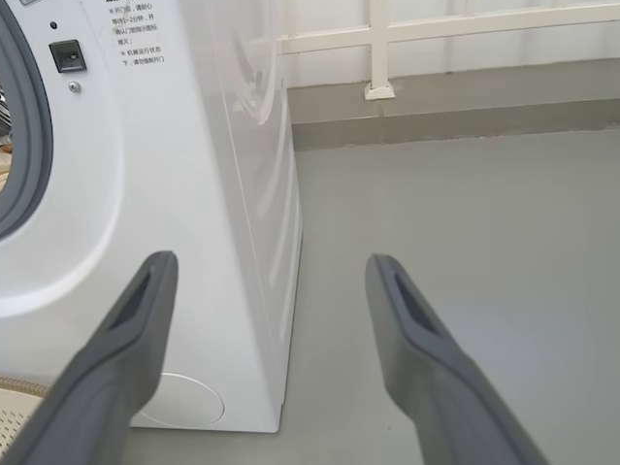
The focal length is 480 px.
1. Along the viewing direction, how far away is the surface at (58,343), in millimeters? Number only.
478
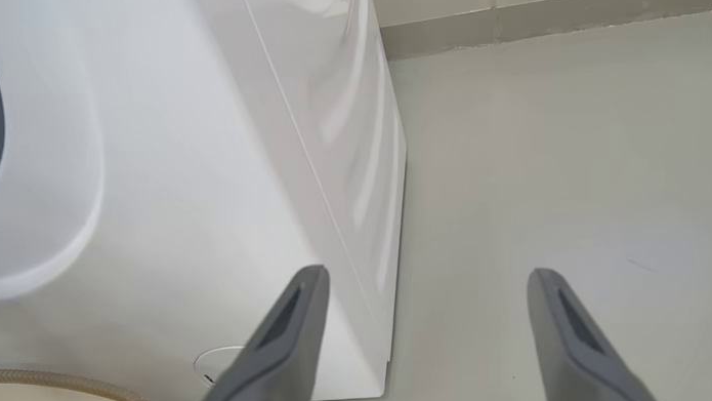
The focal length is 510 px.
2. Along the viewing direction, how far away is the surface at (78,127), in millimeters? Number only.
313
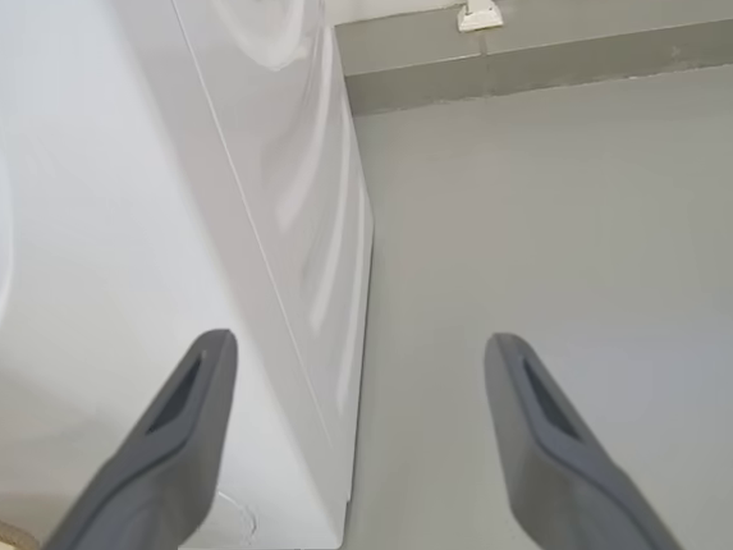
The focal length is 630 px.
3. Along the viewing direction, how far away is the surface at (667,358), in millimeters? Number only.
567
